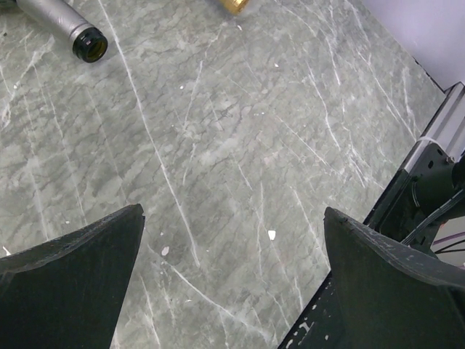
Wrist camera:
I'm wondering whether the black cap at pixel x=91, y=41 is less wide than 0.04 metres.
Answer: Yes
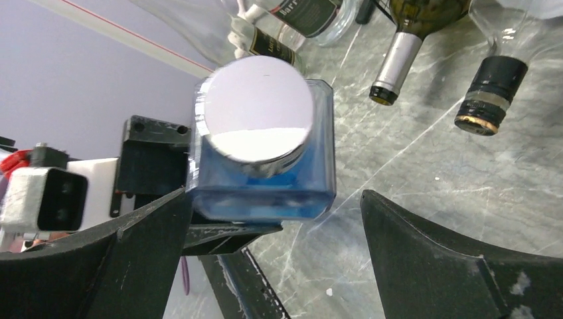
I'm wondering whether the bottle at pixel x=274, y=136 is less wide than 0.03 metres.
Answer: No
